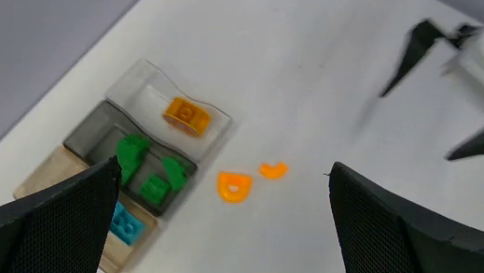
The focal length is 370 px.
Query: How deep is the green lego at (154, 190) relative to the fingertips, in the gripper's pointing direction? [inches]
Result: 6 inches along the approach axis.
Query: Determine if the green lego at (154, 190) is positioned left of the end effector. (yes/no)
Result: yes
